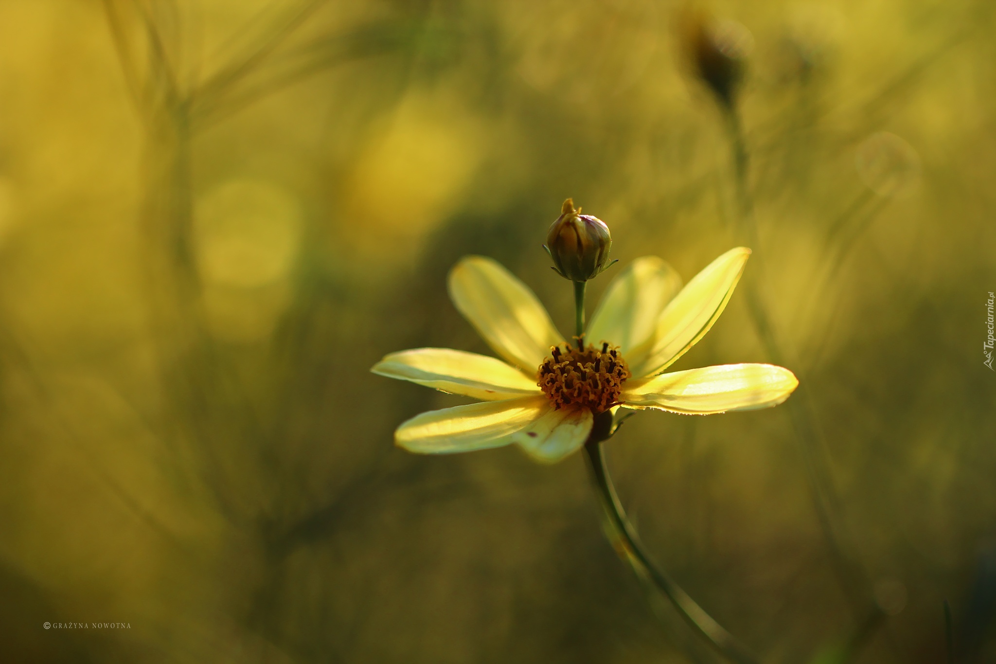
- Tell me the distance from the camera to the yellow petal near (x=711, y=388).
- 7.6 cm
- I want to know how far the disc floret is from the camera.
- 8.4 cm
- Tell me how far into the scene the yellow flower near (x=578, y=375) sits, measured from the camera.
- 8.4 cm
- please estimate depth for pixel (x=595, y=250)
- 7.8 cm
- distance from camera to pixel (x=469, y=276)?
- 9.5 cm
